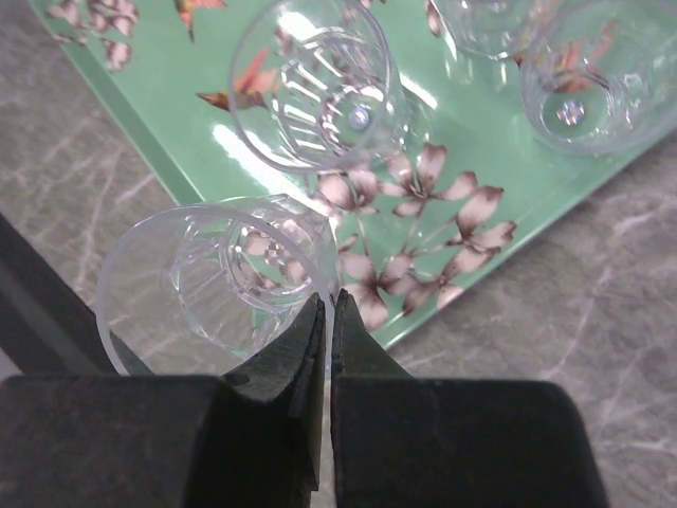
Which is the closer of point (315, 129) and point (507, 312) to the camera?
point (507, 312)

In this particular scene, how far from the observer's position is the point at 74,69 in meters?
0.368

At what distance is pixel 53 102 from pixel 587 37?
1.422ft

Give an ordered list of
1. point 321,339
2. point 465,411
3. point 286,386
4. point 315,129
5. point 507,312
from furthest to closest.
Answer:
1. point 315,129
2. point 507,312
3. point 321,339
4. point 286,386
5. point 465,411

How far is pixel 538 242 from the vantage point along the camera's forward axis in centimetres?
25.0

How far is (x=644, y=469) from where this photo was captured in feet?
0.792

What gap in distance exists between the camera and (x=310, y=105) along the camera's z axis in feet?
0.943

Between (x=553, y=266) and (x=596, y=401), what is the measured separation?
85mm

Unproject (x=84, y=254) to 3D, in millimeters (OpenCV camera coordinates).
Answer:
(-245, 3, 385)

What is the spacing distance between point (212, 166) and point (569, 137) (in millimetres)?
246

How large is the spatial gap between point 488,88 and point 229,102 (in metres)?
0.186

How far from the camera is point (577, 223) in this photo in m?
0.242

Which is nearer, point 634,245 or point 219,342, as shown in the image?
point 219,342

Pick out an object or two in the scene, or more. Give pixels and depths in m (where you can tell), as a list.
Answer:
- pinched glass (217, 284)
- mint-green tray (477, 121): 0.252 m
- ribbed glass (316, 90)
- grey marbled table (593, 275): 0.242 m

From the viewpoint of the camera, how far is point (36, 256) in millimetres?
408

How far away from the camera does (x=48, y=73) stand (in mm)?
380

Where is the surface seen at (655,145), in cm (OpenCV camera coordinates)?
(17.0, -5.8, 22.6)

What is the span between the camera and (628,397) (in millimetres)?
241
